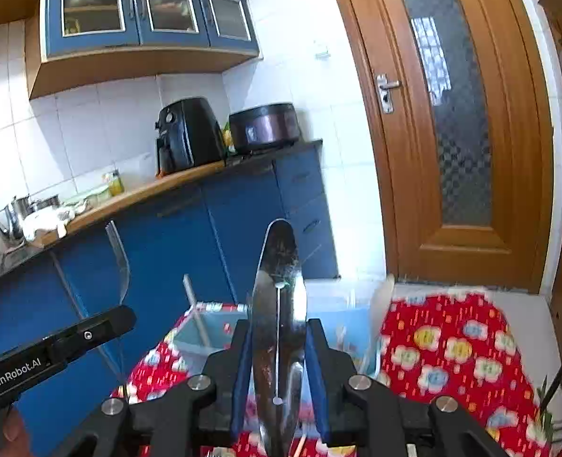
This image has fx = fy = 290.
(1) What's the z-distance of the butter knife at (278, 304) from the camera?
Solution: 11.8 centimetres
(2) Report the depth value at the pale upright stick at (196, 309).
Solution: 29.9 centimetres
(3) How far are the surface at (484, 364) and the pale upright stick at (196, 309) from each other?
Solution: 35.7 centimetres
(4) Tell me how far it is between the surface at (276, 125) and the butter knife at (278, 304).
Solution: 119.7 centimetres
